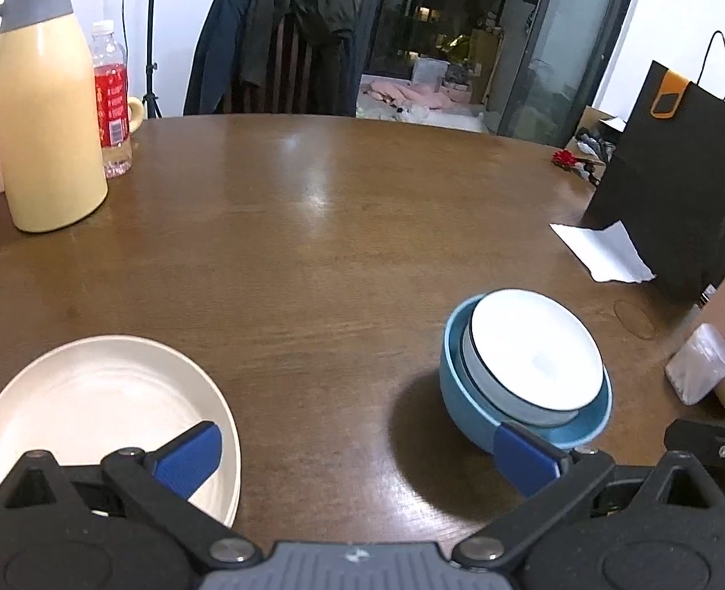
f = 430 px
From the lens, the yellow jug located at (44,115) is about 0.336 meters away.
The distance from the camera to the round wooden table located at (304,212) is 0.529 meters.
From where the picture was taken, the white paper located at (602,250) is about 0.627 meters away.
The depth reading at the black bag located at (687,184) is 0.514 meters.
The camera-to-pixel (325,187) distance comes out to 0.584 meters.
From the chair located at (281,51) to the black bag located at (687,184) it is 1.226 meters.
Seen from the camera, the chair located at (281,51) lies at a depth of 1.232 meters.
